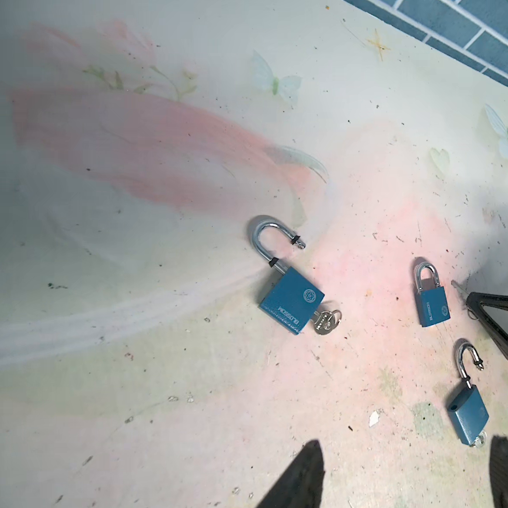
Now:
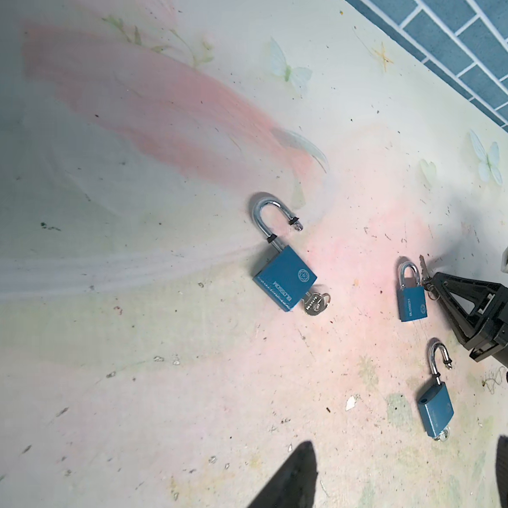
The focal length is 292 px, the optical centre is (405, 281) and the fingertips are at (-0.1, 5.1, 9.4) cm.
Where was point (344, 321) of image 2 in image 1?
[359, 335]
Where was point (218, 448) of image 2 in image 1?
[240, 479]
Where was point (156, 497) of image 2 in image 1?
out of view
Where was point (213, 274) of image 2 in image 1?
[218, 307]
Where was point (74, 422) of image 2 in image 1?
[100, 468]
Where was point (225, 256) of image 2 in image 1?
[229, 287]
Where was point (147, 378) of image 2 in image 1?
[163, 418]
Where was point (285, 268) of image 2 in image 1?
[289, 291]
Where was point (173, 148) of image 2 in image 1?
[165, 187]
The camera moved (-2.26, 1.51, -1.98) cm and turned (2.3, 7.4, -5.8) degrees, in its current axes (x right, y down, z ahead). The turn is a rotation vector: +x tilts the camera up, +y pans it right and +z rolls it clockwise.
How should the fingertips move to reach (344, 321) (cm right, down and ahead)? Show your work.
Match in image 1: (359, 335)
Lens distortion: small
Corrected for the turn = (359, 335) rotated by (-2.3, -7.4, 5.8) degrees = (313, 342)
Shift in x = 313 - 344 = -31 px
Pixels from centre = 313 - 405 = -92 px
Depth = (focal length × move right - pixels from centre × move ahead) / shift = (292 × (-2.26) - (-92) × (-1.98)) / (-31) = (-659.92 - 182.16) / (-31) = -842.08 / (-31) = 27.2 cm
Right of the camera ≈ -5.6 cm
Down from the camera ≈ 3.4 cm
Offset = (right, down, depth) - fingertips = (-5.6, 3.4, 27.2) - (-0.1, 5.1, 9.4) = (-5.5, -1.7, 17.8) cm
Between the fingers? no
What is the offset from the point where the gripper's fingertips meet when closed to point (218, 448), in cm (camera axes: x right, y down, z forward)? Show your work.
Match in image 1: (240, 479)
Lens distortion: small
Corrected for the turn = (240, 479) rotated by (-2.3, -7.4, 5.8) degrees = (157, 494)
Shift in x = 157 - 218 = -61 px
Pixels from centre = 157 - 405 = -248 px
Depth = (focal length × move right - pixels from centre × move ahead) / shift = (292 × (-2.26) - (-248) × (-1.98)) / (-61) = (-659.92 - 491.04) / (-61) = -1150.96 / (-61) = 18.9 cm
Right of the camera ≈ -12.1 cm
Down from the camera ≈ 10.0 cm
Offset = (right, down, depth) - fingertips = (-12.1, 10.0, 18.9) - (-0.1, 5.1, 9.4) = (-12.0, 4.9, 9.5) cm
Between the fingers? no
